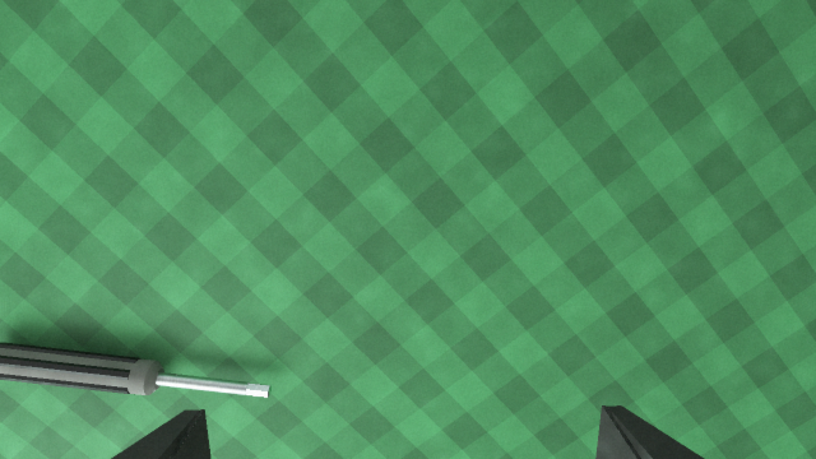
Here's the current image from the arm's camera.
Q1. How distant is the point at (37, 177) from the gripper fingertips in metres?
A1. 0.183 meters

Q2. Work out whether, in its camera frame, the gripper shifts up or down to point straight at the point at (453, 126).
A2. up

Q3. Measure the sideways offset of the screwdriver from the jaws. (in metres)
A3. left: 0.128 meters

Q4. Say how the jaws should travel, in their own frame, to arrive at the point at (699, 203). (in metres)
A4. right: 0.123 meters, up: 0.045 meters, forward: 0.084 meters

